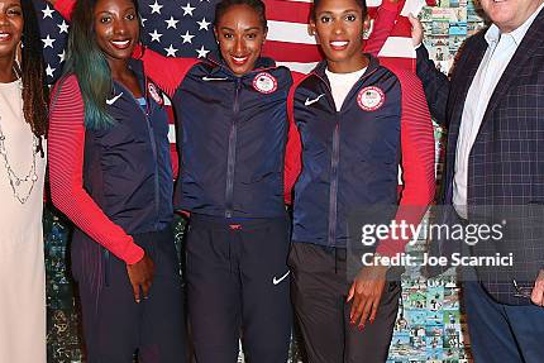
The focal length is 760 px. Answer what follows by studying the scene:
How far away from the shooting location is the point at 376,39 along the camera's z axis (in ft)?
9.55

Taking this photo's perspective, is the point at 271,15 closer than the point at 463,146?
No

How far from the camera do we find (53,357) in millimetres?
3402

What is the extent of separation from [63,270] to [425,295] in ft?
5.23

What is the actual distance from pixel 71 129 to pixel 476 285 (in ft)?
4.67

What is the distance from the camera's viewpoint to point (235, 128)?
2602 millimetres

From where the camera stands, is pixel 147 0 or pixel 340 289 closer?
pixel 340 289

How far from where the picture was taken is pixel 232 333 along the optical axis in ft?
8.73

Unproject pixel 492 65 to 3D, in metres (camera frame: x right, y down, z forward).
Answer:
(0.70, -0.37, 2.41)

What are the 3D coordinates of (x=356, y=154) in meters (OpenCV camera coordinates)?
(0.28, -0.09, 2.52)

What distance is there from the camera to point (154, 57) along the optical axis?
2.84 metres

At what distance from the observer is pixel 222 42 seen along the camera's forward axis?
2.66 metres

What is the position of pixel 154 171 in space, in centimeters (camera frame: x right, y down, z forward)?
(-40, -3, 262)

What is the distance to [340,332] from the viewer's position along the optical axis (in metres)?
2.60

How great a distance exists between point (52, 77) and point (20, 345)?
1.11 m

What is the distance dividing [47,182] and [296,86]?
1174 mm

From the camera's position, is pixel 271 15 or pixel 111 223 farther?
pixel 271 15

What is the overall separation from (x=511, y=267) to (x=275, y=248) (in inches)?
30.6

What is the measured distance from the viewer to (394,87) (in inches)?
100

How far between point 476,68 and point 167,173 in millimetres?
1120

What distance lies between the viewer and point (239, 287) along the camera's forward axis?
2647 mm
